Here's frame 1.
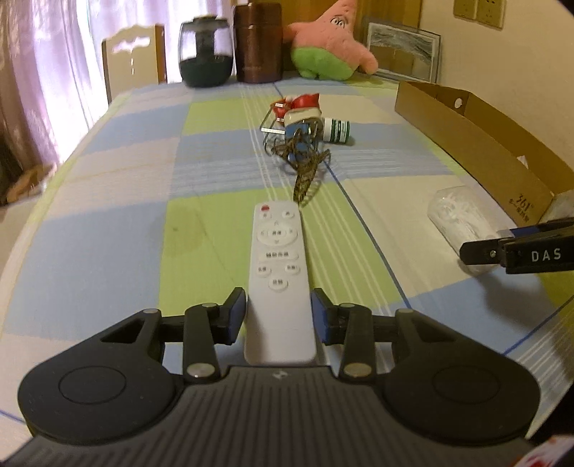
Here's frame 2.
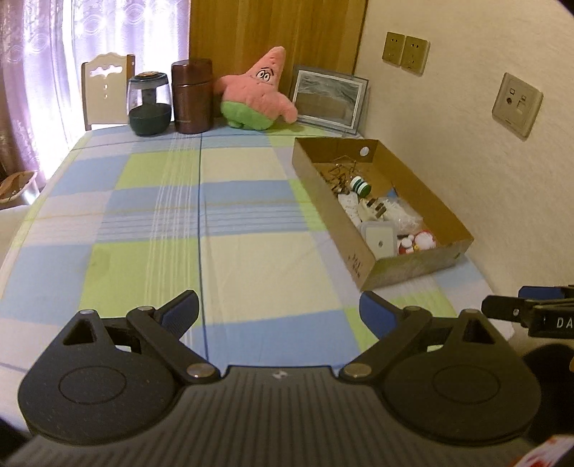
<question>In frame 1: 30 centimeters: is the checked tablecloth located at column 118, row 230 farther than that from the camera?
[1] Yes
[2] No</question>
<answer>2</answer>
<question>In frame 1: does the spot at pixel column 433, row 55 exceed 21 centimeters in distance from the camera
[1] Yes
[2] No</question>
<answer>1</answer>
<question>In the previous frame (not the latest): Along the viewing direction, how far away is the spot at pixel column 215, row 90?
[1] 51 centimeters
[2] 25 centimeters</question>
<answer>1</answer>
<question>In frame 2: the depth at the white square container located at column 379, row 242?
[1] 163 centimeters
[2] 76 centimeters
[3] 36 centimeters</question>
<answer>3</answer>
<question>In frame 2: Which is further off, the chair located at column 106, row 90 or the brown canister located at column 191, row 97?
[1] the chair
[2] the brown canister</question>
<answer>1</answer>
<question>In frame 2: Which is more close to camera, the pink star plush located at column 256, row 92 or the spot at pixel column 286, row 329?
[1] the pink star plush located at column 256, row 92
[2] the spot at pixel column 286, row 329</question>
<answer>2</answer>
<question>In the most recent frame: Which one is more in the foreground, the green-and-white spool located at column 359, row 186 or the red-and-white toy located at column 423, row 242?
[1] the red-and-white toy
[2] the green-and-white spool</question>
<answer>1</answer>
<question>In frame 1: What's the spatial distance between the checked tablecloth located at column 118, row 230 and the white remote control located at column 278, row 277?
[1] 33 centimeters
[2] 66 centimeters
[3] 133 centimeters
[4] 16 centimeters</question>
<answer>4</answer>
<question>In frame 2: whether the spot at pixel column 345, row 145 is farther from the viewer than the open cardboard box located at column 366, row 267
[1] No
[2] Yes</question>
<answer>2</answer>
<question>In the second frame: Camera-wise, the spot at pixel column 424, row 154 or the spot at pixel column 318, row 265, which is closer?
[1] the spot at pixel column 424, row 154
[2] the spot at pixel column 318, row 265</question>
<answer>2</answer>
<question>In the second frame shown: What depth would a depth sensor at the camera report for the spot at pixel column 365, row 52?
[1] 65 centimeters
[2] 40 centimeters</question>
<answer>1</answer>
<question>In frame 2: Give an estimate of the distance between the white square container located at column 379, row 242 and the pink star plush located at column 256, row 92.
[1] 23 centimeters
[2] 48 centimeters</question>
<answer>2</answer>
